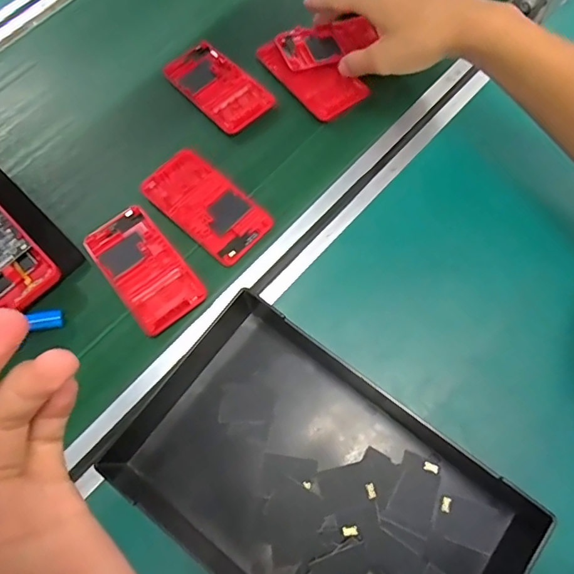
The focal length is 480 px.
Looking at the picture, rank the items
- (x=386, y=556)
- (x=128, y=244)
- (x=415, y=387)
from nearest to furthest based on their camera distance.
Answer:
1. (x=386, y=556)
2. (x=415, y=387)
3. (x=128, y=244)

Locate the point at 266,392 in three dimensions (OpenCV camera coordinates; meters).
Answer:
(-0.016, 0.083, 0.378)

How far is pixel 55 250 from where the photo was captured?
0.436m

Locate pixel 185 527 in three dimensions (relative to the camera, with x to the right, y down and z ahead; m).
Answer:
(-0.073, 0.174, 0.348)

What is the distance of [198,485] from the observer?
35.6 centimetres

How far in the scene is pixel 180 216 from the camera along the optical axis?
1.463 ft

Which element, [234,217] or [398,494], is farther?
[234,217]

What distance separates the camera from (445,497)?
348 mm

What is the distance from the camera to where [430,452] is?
35.9 cm

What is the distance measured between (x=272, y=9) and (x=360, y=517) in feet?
1.898

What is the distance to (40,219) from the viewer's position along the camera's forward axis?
0.456 meters

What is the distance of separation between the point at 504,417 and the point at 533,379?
0.045 meters

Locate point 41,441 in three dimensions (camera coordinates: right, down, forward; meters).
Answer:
(-0.102, 0.064, 0.201)

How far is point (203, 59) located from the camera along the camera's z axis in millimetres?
505

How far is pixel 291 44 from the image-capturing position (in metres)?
0.500

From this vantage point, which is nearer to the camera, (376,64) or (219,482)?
(219,482)

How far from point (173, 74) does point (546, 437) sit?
1.591 ft

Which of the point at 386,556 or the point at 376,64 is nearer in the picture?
the point at 386,556

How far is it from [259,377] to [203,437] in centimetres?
6.1

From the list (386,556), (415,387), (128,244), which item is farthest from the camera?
(128,244)

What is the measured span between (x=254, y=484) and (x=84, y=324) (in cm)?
20.2

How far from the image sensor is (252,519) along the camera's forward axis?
344mm

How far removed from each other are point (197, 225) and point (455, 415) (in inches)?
10.75
